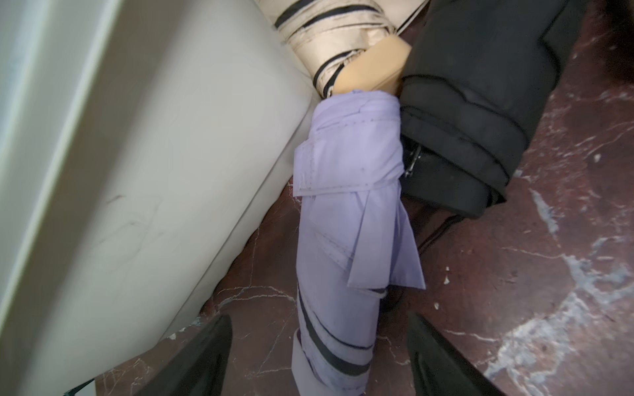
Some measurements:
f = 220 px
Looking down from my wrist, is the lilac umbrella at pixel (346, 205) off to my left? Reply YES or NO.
NO.
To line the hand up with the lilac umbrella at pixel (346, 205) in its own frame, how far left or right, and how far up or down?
Right 0.014 metres; up 0.039 metres.
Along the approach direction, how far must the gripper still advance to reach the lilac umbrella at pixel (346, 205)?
0.027 metres.
